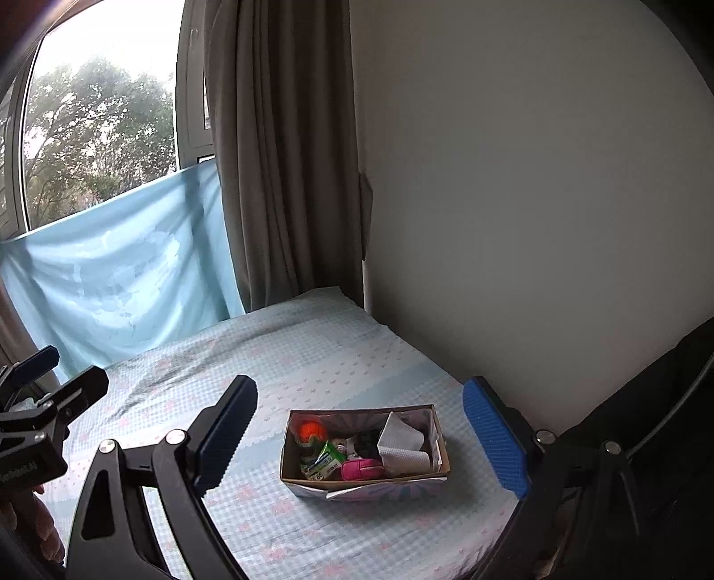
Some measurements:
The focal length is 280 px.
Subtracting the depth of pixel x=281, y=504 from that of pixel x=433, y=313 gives 476 mm.
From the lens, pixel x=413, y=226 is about 880 mm away.
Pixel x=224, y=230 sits 1015 mm from the camera.
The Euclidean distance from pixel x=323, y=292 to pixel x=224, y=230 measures 496 mm.
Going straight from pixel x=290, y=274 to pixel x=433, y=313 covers 594 mm.
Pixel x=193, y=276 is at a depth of 1038 mm.
